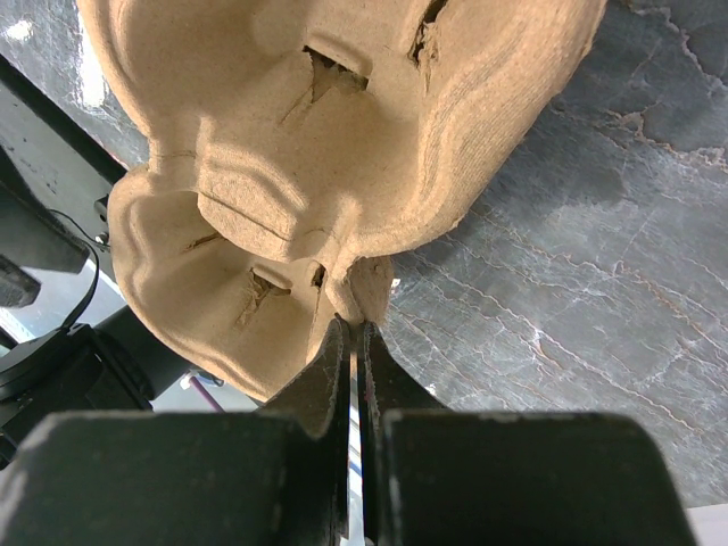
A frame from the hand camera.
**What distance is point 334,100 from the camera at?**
Approximately 0.131 metres.

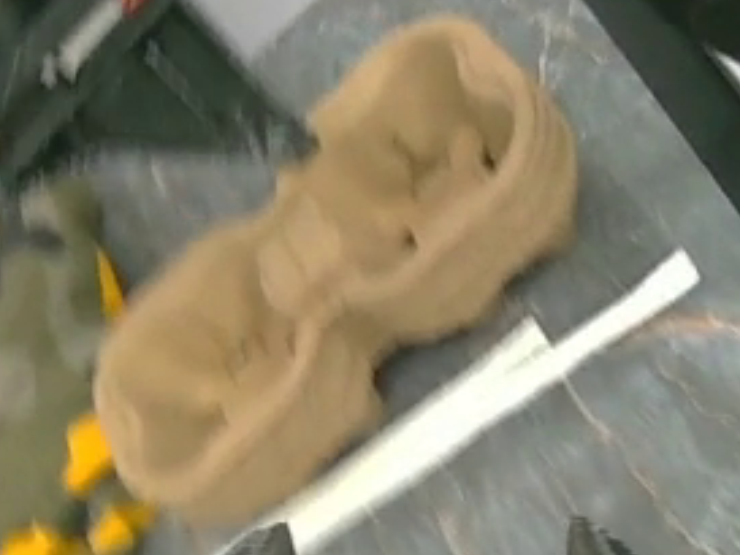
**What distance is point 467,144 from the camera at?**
Approximately 0.421 metres.

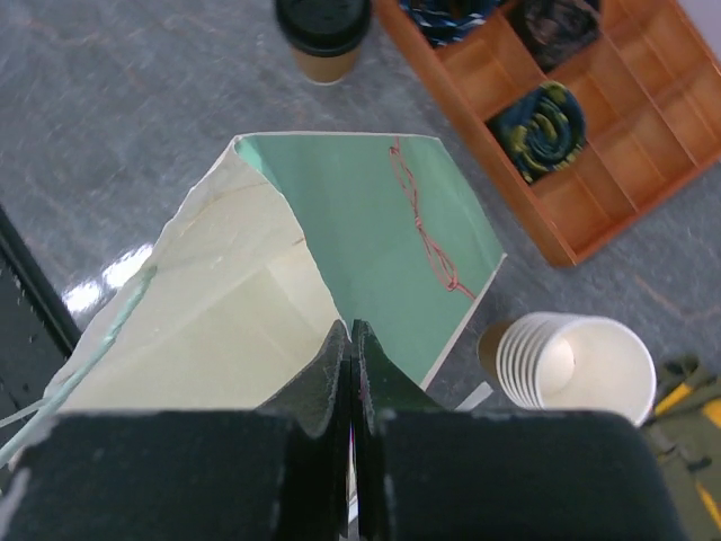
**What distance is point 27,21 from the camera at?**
Approximately 0.457 metres.

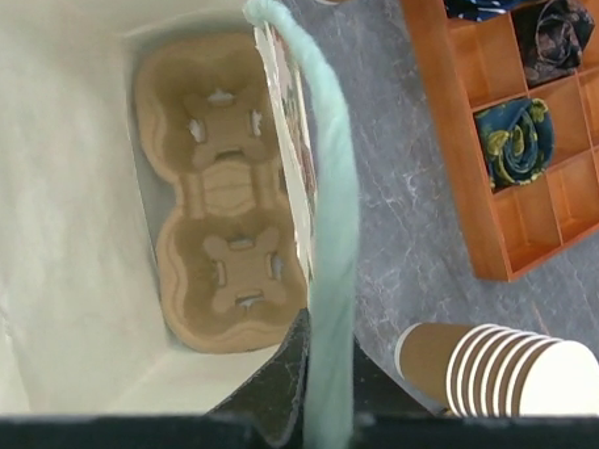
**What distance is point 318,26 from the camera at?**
Approximately 0.462 metres.

